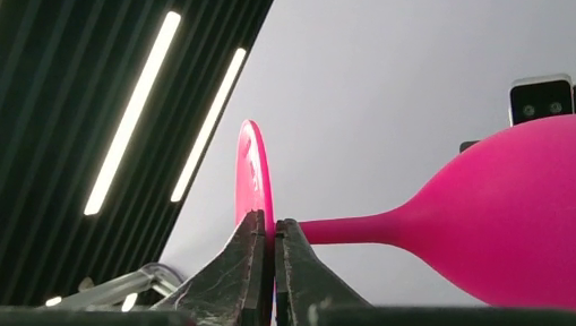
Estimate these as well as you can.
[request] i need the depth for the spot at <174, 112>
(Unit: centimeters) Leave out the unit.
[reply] 268.8
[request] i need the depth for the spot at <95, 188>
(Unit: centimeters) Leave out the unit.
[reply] 245.5
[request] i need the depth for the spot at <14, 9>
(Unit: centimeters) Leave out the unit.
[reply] 162.3
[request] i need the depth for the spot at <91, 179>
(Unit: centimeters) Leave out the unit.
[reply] 240.4
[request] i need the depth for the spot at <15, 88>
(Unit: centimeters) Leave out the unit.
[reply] 179.4
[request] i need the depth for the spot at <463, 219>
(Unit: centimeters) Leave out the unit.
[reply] 15.9
